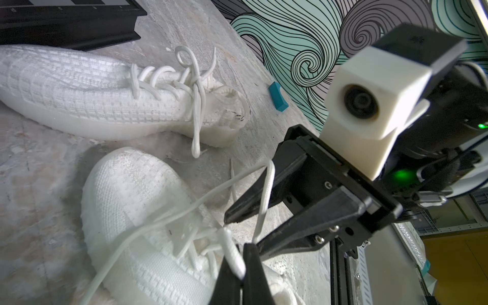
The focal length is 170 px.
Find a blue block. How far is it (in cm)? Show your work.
Pixel: (277, 96)
Edge pixels: (272, 83), (283, 111)
Size in the image = sqrt((283 - 272)^2 + (111 - 83)^2) = 30 px
Real size ≈ 8.3 cm
Distance from the camera = focal length * real size / size in the image = 170 * 8.3 / 30 = 47.0 cm
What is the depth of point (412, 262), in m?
0.640
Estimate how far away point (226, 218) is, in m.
0.141
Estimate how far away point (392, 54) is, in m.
0.086
